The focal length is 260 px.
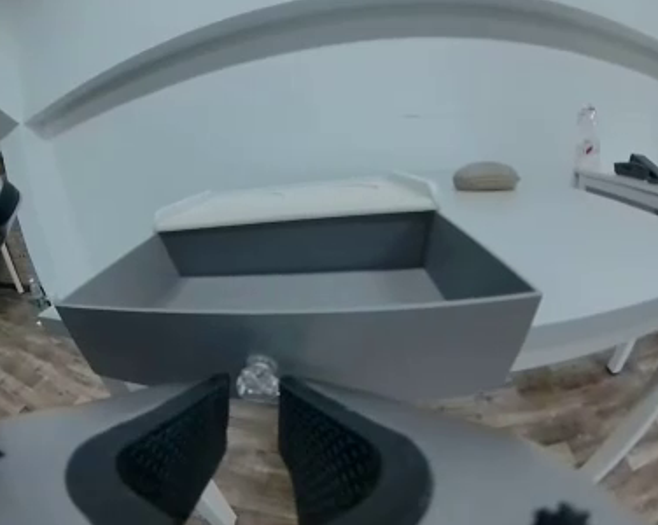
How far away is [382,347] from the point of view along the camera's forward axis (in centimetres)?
11.7

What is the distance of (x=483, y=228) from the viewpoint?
1.252 feet

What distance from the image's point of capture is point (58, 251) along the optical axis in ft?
4.322

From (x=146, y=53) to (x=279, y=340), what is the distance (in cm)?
137.5

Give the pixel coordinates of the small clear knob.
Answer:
(258, 377)

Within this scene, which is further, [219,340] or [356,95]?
[356,95]

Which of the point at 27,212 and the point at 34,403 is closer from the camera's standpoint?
the point at 34,403

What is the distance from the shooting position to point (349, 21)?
86.4 cm

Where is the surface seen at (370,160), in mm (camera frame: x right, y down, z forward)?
(186, -426, 1098)

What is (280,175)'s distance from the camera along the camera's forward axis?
3.693 ft

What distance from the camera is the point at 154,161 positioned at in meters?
1.084

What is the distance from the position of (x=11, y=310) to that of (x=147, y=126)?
7.936 ft

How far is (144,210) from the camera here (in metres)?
1.194

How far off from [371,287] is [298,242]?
6.7cm

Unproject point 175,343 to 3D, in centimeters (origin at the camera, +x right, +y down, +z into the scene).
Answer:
(-7.0, 4.0, 10.8)

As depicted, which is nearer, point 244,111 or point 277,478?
point 277,478

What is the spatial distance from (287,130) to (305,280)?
40.08 inches

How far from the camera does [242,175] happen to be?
1.124m
